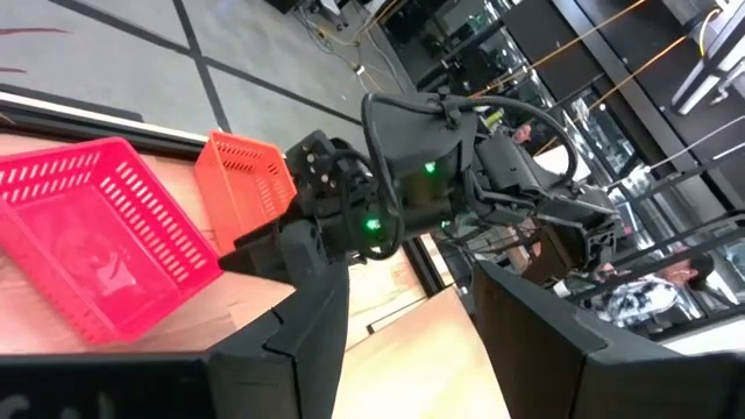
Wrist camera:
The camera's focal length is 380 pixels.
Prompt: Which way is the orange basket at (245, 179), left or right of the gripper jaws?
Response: left

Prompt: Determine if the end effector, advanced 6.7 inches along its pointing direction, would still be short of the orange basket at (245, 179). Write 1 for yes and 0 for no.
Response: 1

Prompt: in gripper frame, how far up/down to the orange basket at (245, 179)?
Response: down: 3.0 inches

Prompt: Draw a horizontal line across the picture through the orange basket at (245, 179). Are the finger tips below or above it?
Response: below

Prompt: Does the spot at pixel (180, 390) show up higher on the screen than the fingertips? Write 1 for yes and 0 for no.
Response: 0

